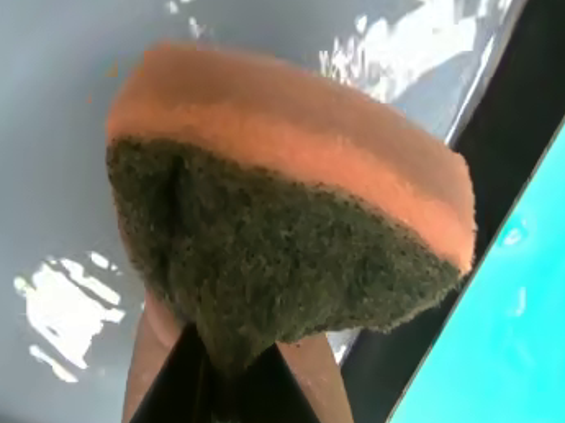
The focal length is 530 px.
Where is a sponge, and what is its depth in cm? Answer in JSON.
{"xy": [293, 200], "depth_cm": 6.9}
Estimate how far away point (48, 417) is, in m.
0.221
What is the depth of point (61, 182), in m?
0.188
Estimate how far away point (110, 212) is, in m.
0.190
